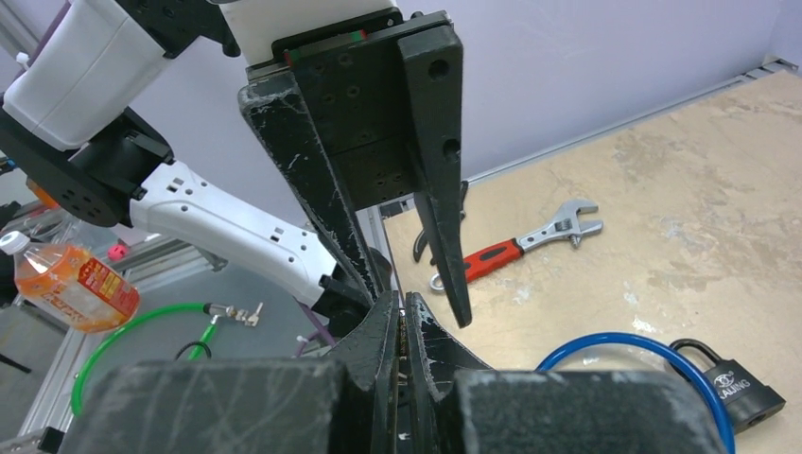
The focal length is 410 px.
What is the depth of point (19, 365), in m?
1.97
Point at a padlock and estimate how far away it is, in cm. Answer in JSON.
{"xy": [753, 401], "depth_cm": 35.0}
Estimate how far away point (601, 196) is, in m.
0.59
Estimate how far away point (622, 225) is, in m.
0.55
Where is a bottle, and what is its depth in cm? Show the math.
Position in the image: (65, 281)
Edge pixels: (46, 310), (83, 248)
Size in the image = sqrt((83 - 46)^2 + (310 - 248)^2) = 72 px
True size: about 10.8 cm
Depth = focal length * true size / size in the image = 410 * 10.8 / 72 = 61.5 cm
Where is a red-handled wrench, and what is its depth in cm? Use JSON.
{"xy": [564, 227], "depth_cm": 55.7}
